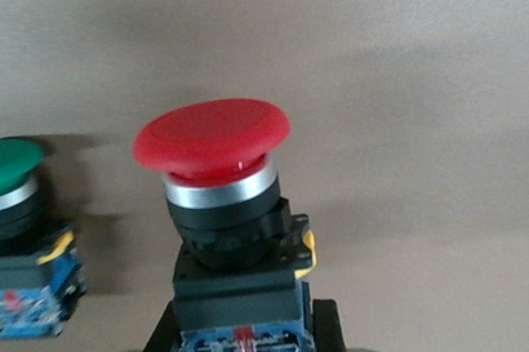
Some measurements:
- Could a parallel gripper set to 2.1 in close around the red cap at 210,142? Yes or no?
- yes
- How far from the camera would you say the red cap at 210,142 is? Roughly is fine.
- 5 in
